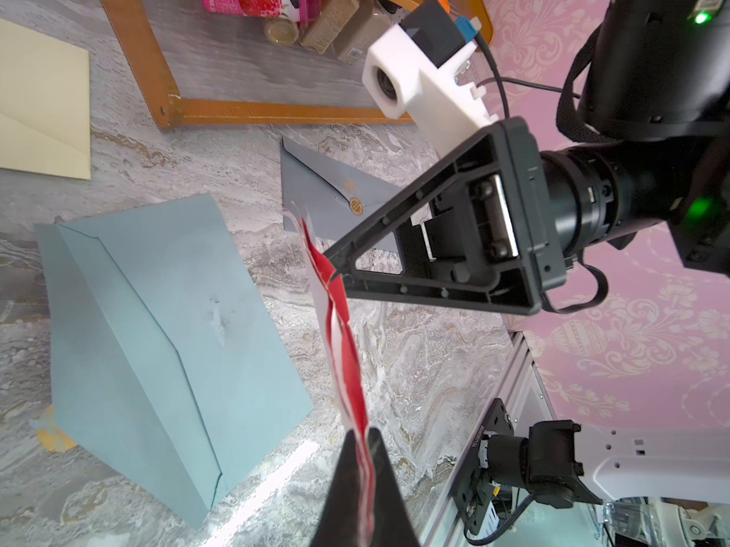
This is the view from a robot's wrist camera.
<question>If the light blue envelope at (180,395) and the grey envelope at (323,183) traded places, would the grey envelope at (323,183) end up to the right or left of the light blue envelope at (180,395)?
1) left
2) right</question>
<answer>1) left</answer>
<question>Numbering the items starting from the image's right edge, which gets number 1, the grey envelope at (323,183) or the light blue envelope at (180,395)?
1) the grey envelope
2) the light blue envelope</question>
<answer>1) the grey envelope</answer>
